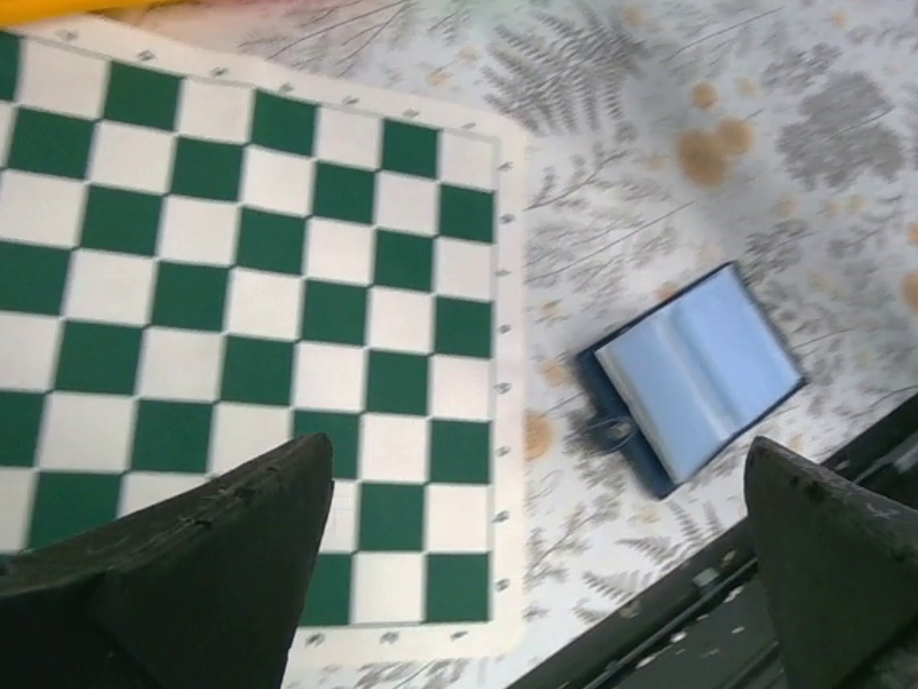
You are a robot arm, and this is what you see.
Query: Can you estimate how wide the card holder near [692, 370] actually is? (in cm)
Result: 9.9 cm
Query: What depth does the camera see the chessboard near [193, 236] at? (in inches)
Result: 14.4 in
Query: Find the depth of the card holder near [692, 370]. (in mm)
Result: 449 mm
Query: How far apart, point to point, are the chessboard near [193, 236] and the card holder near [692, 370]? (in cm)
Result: 30.5 cm
